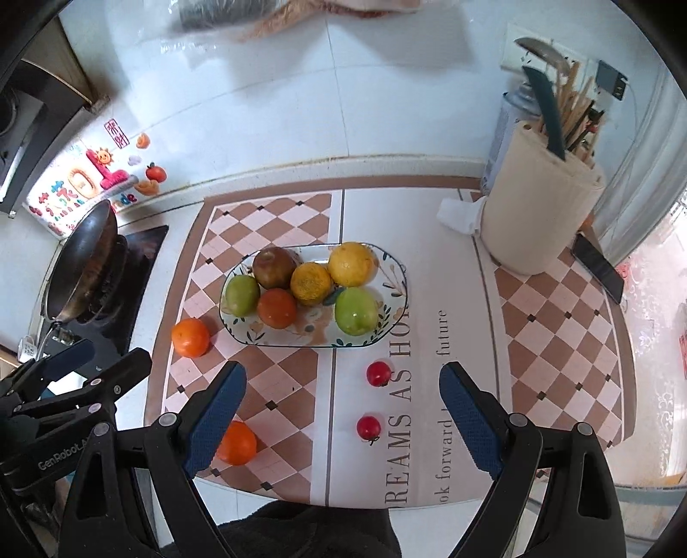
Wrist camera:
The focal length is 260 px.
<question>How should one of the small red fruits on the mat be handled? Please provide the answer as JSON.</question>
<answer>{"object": "small red fruit", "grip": "close the fingers gently around its sides", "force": "light", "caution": "avoid squeezing, as the fruit may bruise or roll away"}</answer>
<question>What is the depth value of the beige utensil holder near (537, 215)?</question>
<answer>0.26 m</answer>
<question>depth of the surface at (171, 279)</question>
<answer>0.45 m</answer>
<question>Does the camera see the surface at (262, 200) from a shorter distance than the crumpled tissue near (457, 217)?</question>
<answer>no</answer>
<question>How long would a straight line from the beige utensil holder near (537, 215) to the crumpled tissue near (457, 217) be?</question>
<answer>0.16 m</answer>
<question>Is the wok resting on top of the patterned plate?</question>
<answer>No, the wok is not resting on the patterned plate.</answer>
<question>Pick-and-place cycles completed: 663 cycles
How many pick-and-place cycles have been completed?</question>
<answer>A total of 663 cycles have been completed.</answer>
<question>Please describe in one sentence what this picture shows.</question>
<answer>The picture shows a robot's grippers over a kitchen surface with a checkered and lettered covering, on which fruit lies both on and around a patterned plate, with a wok on the left and a utensil holder on the right.</answer>
